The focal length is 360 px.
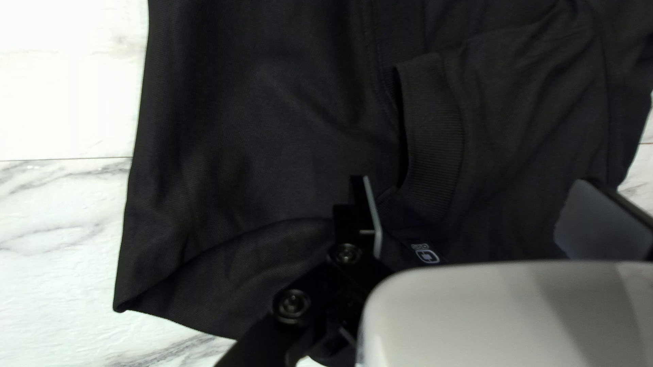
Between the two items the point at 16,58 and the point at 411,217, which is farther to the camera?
the point at 411,217

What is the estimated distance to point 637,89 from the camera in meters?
0.232

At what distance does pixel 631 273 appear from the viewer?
7.6 centimetres

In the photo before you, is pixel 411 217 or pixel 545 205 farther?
pixel 545 205

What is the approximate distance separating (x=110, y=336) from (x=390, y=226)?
0.185 metres

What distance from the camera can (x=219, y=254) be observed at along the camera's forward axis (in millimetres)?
213

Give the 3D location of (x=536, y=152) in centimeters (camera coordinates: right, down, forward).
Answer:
(13.8, -2.0, 22.8)

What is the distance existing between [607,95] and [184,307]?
29.4 centimetres

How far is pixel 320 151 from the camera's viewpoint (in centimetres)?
18.9

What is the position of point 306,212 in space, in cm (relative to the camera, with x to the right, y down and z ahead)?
(-0.7, 1.7, 20.9)

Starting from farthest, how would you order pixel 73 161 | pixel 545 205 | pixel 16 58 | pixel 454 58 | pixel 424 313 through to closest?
pixel 545 205, pixel 454 58, pixel 73 161, pixel 16 58, pixel 424 313

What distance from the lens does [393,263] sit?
0.240m

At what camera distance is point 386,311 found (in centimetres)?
7.0

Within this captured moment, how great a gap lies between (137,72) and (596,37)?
0.257 meters

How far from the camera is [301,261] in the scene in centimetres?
21.5

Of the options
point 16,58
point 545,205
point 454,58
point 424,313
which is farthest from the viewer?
point 545,205

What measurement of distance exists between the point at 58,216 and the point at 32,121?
1.97 inches

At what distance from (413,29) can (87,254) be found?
0.216 m

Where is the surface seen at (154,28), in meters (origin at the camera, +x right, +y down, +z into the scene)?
(-0.070, -0.067, 0.153)

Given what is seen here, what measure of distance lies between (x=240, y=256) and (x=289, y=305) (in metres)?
0.131

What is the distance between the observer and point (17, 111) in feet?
0.538

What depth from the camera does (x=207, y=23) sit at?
0.159 metres

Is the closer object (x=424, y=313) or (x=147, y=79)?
(x=424, y=313)
